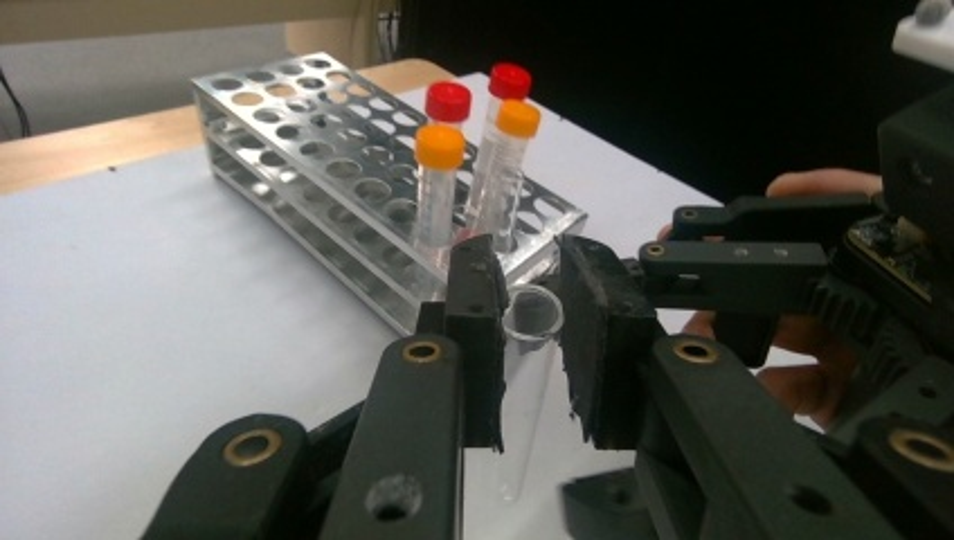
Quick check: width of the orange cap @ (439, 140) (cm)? about 1.9 cm
